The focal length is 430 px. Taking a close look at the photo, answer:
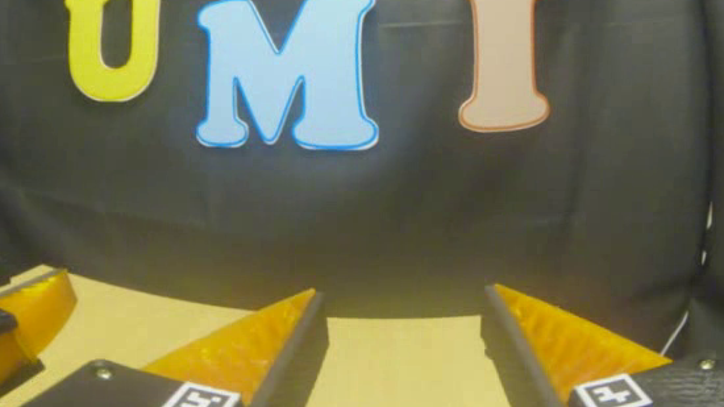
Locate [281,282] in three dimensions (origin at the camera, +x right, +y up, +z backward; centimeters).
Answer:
(-14.9, -17.1, -77.0)

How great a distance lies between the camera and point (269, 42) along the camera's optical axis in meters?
0.68

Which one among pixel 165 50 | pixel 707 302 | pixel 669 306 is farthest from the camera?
pixel 165 50

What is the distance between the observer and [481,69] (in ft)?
2.03

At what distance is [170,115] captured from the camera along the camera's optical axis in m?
0.74

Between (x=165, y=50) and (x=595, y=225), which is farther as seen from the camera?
(x=165, y=50)

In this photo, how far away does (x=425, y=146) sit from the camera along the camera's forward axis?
67.1cm

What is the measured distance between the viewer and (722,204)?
49.0 centimetres

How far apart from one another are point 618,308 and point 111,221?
1.00 m

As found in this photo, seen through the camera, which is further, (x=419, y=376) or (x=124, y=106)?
(x=124, y=106)

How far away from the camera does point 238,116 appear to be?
0.72 m

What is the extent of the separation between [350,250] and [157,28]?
2.018 feet

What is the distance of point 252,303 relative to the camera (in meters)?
0.79

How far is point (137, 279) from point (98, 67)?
1.696ft

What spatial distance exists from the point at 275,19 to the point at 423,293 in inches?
23.91

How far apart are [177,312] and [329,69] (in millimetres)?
594

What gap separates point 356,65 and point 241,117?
23.1 cm

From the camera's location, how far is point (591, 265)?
65.0cm

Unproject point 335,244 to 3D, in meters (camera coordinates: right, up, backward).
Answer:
(-0.047, -0.082, -0.736)

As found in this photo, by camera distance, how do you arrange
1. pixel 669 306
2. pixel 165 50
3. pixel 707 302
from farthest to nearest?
pixel 165 50 > pixel 669 306 > pixel 707 302

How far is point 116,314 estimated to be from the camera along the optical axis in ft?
2.29

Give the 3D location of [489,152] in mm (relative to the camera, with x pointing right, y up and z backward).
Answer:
(204, 89, -658)
